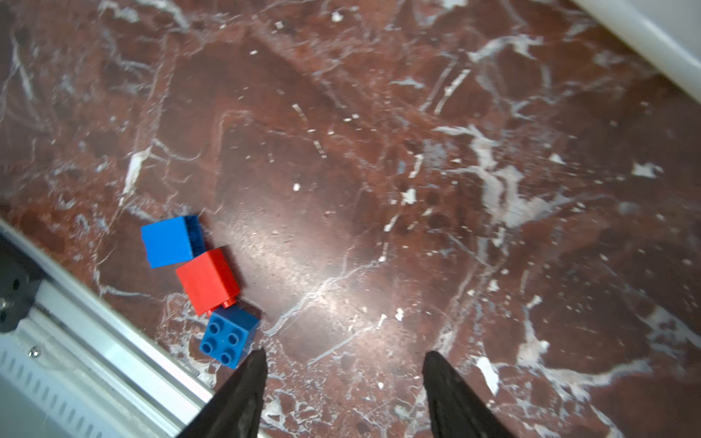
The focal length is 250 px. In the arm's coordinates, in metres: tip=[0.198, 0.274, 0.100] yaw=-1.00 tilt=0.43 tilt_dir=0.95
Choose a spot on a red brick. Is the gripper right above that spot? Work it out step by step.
Red brick: at (207, 280)
Going straight down, the gripper lands at: (359, 282)
Error right in the image ≈ -0.114 m
Error up in the image ≈ 0.001 m
Image right, in the arm's axes = (cos(yaw), sin(yaw)) = (cos(-1.00), sin(-1.00)) = (0.540, -0.841)
Image up, in the arm's axes = (-sin(yaw), cos(yaw)) = (0.841, 0.540)
Move = error right × image right + error up × image up = -0.114 × (0.540, -0.841) + 0.001 × (0.841, 0.540) = (-0.061, 0.096) m
Goal = tip + move = (0.198, 0.274) + (-0.061, 0.096) = (0.137, 0.370) m
Length of the move = √((-0.061)² + 0.096²) = 0.114 m
Lined up (within 0.02 m)? 0.114 ≥ 0.02, so no
